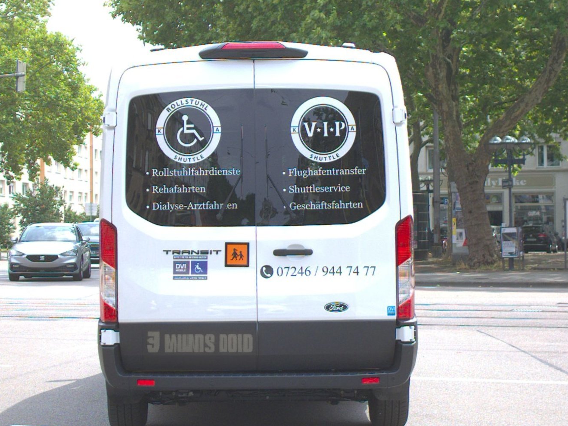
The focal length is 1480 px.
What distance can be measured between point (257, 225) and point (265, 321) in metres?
0.57

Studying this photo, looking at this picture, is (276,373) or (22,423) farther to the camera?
(22,423)

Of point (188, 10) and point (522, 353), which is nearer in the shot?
point (522, 353)

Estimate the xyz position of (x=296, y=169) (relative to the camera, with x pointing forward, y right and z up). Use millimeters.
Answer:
(8620, 74, 249)

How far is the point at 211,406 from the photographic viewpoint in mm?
9360

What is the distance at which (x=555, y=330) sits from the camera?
1772 cm

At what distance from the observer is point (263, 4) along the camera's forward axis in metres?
39.7

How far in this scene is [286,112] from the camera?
339 inches

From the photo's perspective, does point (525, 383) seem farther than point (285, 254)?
Yes

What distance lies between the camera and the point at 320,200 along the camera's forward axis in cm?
864

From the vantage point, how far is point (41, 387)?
1260cm

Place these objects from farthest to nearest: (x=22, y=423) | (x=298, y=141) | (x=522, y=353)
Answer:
1. (x=522, y=353)
2. (x=22, y=423)
3. (x=298, y=141)

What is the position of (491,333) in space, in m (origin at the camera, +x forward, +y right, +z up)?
(17.51, 2.45, -1.41)

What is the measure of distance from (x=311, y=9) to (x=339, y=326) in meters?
30.6

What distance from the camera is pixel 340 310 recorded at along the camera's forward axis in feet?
28.0

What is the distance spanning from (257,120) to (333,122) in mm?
486

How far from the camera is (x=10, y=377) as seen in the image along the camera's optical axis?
43.8ft

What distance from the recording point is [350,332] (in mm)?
8547

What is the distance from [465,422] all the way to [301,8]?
95.6ft

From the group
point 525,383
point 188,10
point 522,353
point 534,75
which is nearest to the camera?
point 525,383

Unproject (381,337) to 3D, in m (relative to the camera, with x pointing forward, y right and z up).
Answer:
(8.57, 0.57, -0.72)

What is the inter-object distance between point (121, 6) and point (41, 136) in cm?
3483

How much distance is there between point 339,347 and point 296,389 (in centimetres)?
35
